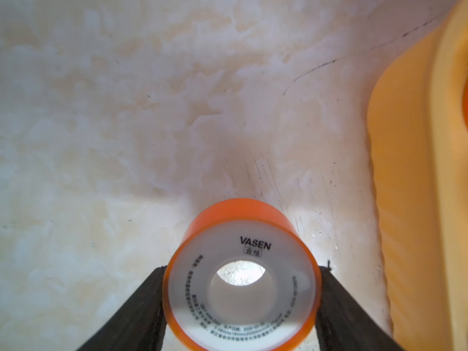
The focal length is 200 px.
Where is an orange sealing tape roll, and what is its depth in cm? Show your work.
Location: (238, 226)
Opposite edges: (164, 274), (321, 274)
Apparent size = 321 − 164 = 157 px
Physical size ≈ 6.4 cm
Distance from the camera = focal length × physical size / apparent size = 200 × 6.4 / 157 = 8.2 cm
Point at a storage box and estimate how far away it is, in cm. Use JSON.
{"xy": [404, 181], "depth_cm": 9.7}
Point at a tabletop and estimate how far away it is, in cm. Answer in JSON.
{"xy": [107, 122], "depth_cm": 14.3}
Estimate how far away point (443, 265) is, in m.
0.08
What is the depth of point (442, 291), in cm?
8.3
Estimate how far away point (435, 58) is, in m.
0.07
